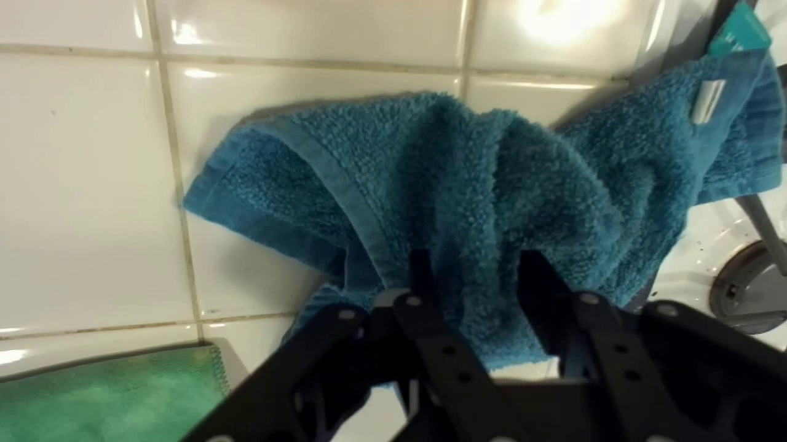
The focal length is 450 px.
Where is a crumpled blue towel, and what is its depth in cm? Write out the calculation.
Location: (541, 178)
Edge pixels: (478, 113), (514, 364)
Span in the image = sqrt((514 - 478)**2 + (364 - 113)**2) = 254 px
Real span ~ 9.1 cm
Depth = focal length * real span / span in the image = 450 * 9.1 / 254 = 16.1 cm
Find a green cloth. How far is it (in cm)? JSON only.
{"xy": [117, 399], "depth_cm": 19.4}
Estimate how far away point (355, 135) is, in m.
0.160
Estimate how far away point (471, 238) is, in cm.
14.9
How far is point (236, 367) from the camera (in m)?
0.213
